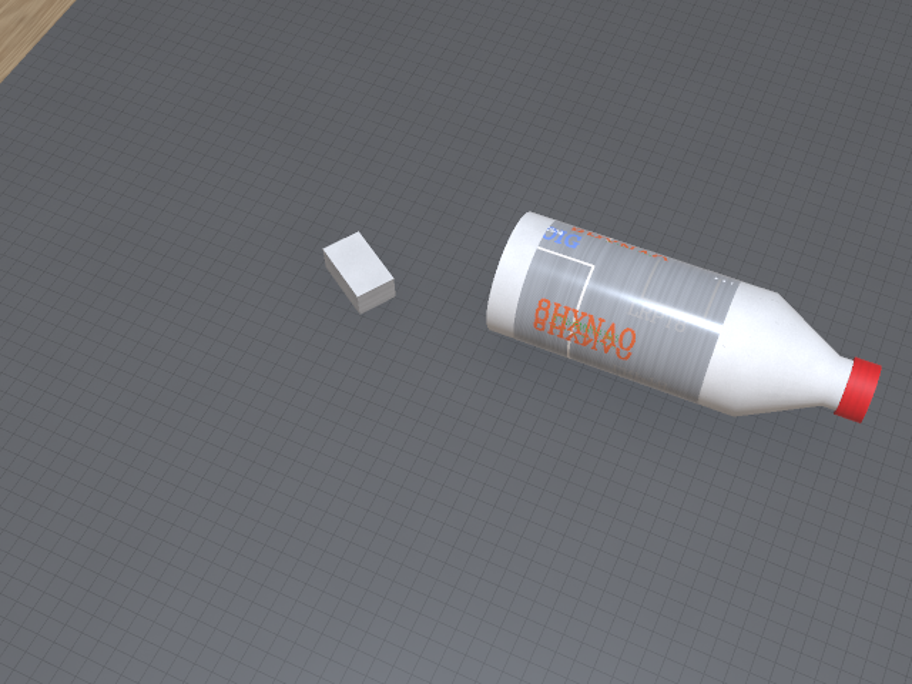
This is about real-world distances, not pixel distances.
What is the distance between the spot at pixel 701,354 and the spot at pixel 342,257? 0.204 m.
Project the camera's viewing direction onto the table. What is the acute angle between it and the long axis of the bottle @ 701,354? 65°.
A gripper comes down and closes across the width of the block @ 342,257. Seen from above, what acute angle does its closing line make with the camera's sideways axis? 31°.
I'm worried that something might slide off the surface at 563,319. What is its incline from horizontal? 61°.
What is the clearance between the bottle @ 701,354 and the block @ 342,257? 0.060 m.
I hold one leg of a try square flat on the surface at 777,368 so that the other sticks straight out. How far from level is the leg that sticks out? 43°.
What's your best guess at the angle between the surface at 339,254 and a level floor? 1°.
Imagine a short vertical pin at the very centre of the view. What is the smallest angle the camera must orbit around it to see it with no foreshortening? 57°.
